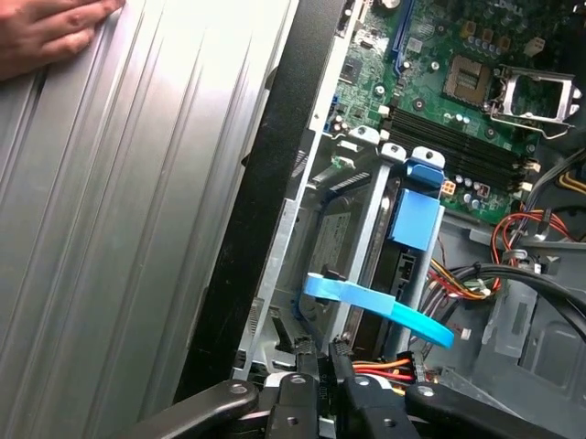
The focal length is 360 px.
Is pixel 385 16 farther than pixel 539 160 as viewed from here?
No

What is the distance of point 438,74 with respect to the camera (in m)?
0.332

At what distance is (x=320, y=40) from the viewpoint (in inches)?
6.06

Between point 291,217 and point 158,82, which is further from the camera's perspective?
point 158,82

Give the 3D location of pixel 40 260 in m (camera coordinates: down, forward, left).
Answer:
(0.030, 0.299, 0.210)

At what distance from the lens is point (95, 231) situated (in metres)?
0.306

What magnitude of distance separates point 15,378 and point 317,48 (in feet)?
1.128

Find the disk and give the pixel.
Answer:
[336,240]

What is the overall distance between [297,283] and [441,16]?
0.281m

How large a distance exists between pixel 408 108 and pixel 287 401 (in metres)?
0.298

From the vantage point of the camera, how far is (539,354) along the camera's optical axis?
0.330 meters

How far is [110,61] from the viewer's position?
308 mm

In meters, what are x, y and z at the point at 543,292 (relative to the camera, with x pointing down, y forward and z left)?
(0.051, 0.266, -0.186)

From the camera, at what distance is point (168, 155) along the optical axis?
316mm

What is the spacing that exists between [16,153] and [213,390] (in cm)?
30.1

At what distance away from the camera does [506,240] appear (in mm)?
323

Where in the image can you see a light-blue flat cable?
(375, 303)

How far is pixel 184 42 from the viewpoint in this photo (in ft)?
1.042

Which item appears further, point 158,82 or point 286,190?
point 158,82
